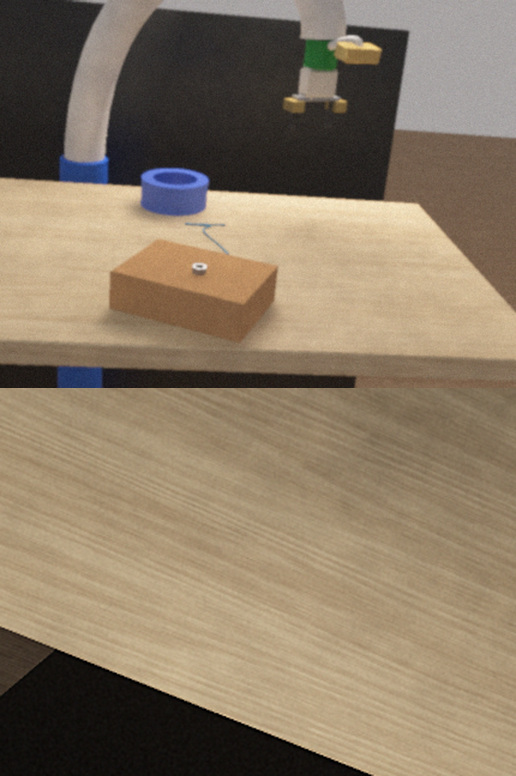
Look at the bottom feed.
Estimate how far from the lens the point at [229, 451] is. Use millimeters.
The camera is separated from the point at [229, 451] by 271 mm.
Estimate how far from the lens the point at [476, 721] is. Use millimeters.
The camera is separated from the point at [476, 721] by 295 mm.
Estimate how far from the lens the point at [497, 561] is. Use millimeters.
The camera is separated from the point at [497, 561] by 273 mm.
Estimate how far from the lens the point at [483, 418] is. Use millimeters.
The camera is separated from the point at [483, 418] by 257 mm.
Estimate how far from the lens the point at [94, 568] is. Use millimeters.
The camera is separated from the point at [94, 568] by 291 mm.
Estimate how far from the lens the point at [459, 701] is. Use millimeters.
The camera is separated from the point at [459, 701] by 293 mm.
